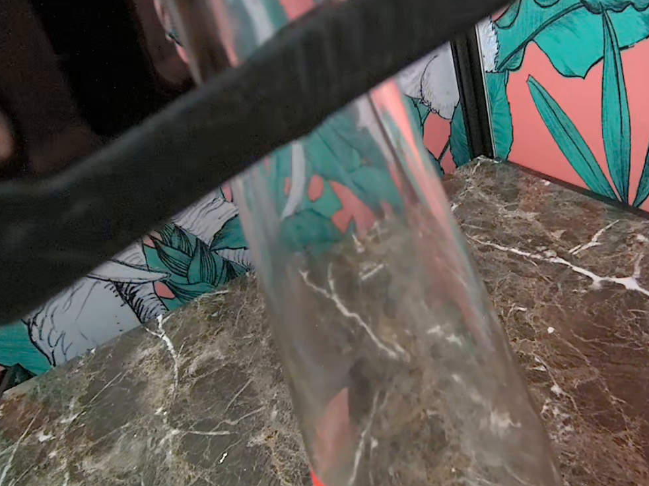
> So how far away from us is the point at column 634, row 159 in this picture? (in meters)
Roughly 0.447 meters.
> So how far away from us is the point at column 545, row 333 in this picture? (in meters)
Roughly 0.341 meters.
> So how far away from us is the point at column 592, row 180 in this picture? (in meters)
Roughly 0.517 meters.
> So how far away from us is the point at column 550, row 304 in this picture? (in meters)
Roughly 0.364 meters.
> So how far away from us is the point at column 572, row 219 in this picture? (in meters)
Roughly 0.453 meters.
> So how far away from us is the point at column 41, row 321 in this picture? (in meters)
Roughly 0.632 meters.
